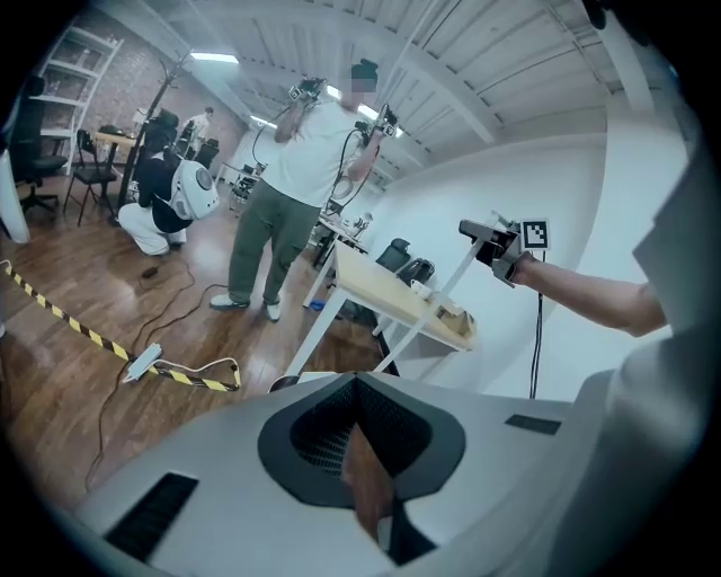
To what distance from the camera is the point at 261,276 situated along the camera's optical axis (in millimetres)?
1677

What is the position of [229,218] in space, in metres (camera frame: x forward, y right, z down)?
(2.460, -2.220, -1.144)

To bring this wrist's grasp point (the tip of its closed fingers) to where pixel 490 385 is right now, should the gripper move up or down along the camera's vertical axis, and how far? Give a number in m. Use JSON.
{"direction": "down", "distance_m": 0.540}

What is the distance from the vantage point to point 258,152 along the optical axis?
4.20 meters

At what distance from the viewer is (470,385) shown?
2.765 ft

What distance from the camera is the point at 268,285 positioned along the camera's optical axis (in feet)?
4.05

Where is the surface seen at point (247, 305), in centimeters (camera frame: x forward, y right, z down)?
(121.7, -87.0, 18.2)

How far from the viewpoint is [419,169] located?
329.9 cm

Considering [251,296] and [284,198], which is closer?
[284,198]

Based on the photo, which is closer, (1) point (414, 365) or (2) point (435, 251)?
(1) point (414, 365)

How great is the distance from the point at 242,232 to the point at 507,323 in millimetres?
1736

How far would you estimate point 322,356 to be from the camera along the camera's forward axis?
1.25m

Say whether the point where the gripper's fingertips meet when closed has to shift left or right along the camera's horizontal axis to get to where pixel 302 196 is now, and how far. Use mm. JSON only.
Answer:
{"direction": "left", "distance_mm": 327}

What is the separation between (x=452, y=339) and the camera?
35.52 inches

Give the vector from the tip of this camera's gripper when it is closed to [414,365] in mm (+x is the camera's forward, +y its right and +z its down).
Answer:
(1193, 477, 641)

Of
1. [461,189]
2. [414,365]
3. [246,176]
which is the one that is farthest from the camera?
[246,176]

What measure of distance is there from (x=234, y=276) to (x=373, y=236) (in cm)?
339.3

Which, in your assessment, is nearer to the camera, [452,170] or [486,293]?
[486,293]

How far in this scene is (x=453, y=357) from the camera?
102.3 cm

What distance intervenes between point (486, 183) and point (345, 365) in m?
2.30

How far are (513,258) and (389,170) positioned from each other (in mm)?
5129

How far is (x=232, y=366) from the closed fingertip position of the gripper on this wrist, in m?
1.03

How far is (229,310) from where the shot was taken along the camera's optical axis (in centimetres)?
106.8

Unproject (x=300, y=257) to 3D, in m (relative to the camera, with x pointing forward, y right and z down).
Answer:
(2.811, -0.959, -0.443)

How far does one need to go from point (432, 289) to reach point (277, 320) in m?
1.43

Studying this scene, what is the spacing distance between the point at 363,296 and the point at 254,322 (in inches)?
36.30

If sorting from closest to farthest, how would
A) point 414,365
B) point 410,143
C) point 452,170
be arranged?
point 414,365
point 452,170
point 410,143
